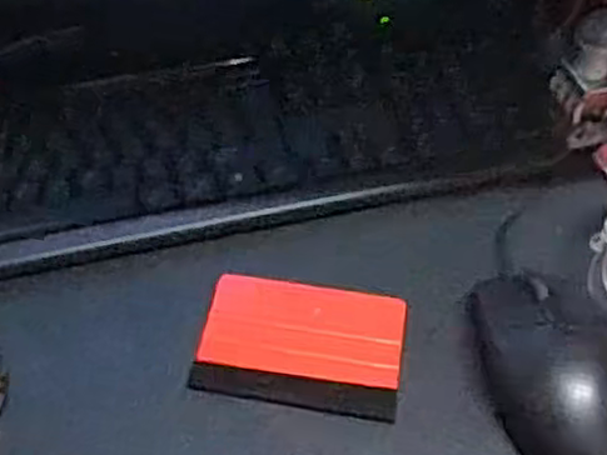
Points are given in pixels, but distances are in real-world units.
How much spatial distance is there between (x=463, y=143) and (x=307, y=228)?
11.4 cm

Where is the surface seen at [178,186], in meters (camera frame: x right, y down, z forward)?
(-0.072, -0.023, 0.489)

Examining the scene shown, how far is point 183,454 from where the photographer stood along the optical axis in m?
0.41

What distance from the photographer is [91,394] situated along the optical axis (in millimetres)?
422

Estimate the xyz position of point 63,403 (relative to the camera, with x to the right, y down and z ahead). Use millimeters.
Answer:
(-118, 86, 418)

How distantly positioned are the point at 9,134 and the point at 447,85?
0.892 ft

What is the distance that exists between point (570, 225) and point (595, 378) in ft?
0.40

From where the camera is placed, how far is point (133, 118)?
0.52m

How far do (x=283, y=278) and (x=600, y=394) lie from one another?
0.540 feet

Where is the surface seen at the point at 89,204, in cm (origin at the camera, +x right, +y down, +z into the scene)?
(-12.1, -1.3, 48.1)

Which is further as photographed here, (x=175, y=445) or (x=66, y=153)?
(x=66, y=153)

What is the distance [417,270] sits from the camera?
48.2 cm

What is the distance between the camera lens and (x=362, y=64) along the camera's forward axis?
55.4 cm

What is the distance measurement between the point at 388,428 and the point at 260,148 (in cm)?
18.1

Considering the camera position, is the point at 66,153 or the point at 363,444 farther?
the point at 66,153

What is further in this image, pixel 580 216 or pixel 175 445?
pixel 580 216

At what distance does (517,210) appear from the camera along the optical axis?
20.09 inches

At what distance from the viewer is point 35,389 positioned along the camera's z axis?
41.9cm

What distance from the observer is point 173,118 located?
1.705 feet

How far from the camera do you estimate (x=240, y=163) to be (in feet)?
1.65

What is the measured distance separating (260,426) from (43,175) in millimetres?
193
